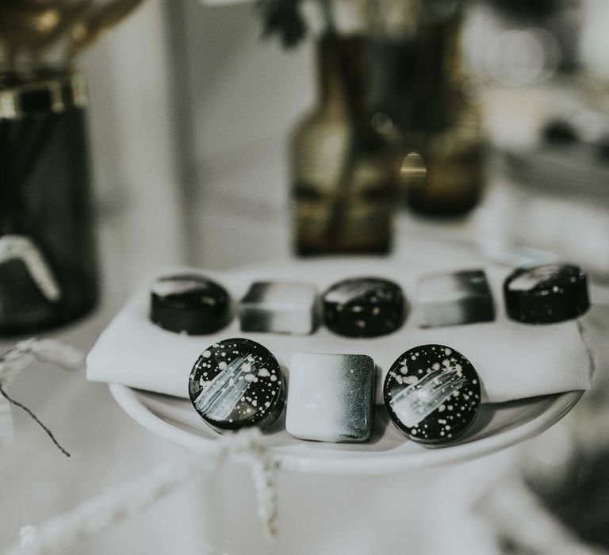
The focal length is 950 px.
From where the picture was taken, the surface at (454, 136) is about 55.0 cm away.
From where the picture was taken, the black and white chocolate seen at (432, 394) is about 27.9 cm away.
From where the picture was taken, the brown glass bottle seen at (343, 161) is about 47.6 cm away.
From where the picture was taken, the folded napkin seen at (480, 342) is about 31.0 cm away.
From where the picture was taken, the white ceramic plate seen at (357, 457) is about 27.1 cm away.
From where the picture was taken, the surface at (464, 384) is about 28.2 cm away.
